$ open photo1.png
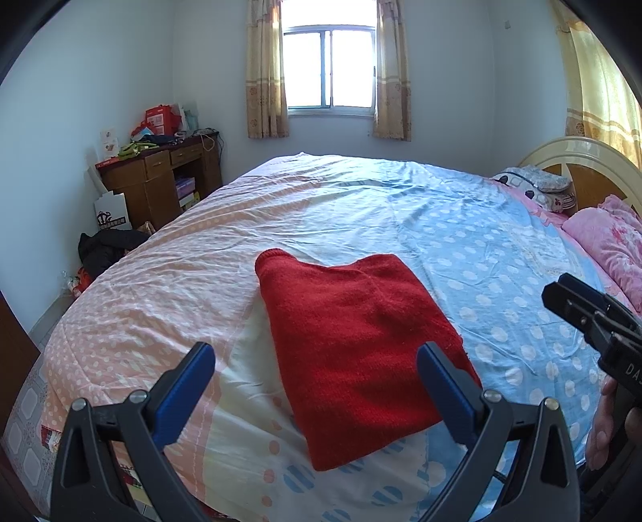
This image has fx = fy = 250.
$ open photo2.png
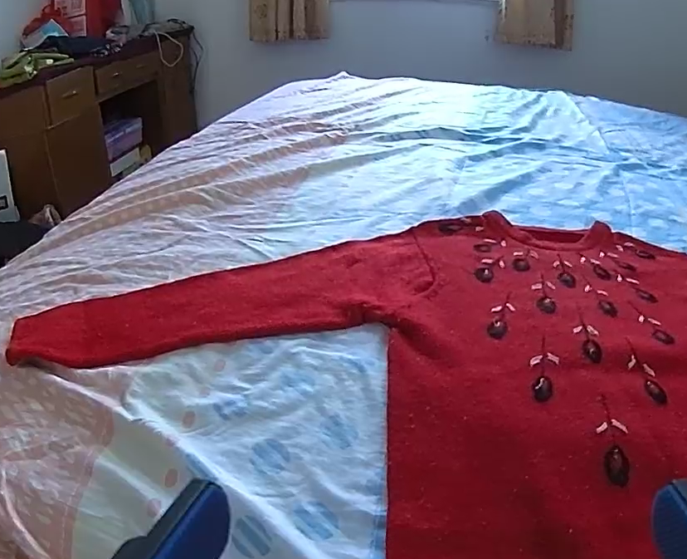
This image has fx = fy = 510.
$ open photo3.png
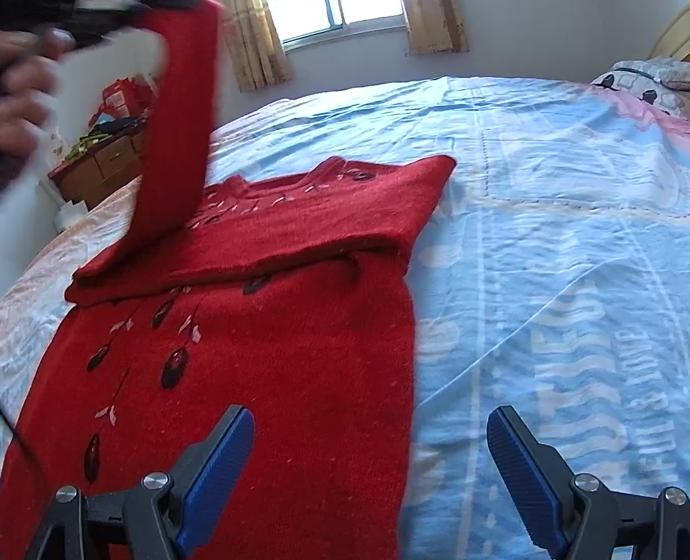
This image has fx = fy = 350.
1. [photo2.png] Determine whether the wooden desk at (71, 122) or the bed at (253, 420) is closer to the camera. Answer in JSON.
{"answer": "bed"}
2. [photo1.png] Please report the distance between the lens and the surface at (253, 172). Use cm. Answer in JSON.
{"answer_cm": 104.7}
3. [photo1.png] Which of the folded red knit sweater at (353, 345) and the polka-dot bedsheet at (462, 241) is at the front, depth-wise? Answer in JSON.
{"answer": "folded red knit sweater"}
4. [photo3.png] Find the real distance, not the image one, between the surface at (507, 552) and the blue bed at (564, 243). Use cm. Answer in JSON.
{"answer_cm": 19.9}
